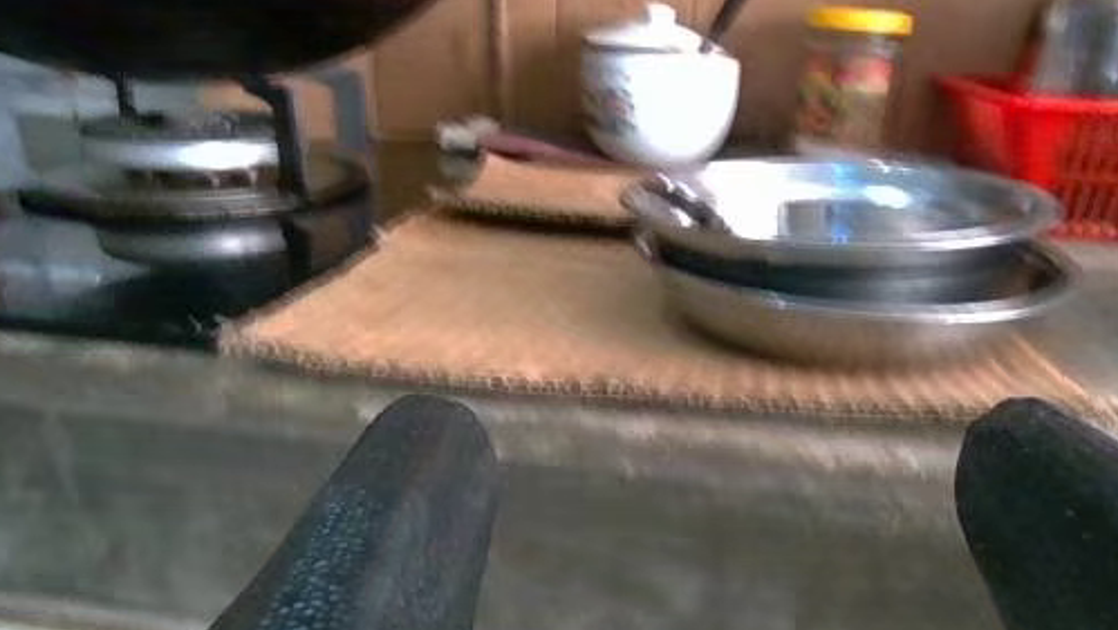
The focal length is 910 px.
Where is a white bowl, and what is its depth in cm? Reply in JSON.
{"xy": [659, 110], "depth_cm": 63.8}
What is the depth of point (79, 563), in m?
0.29
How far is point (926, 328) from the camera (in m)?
0.28
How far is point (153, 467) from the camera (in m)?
0.27
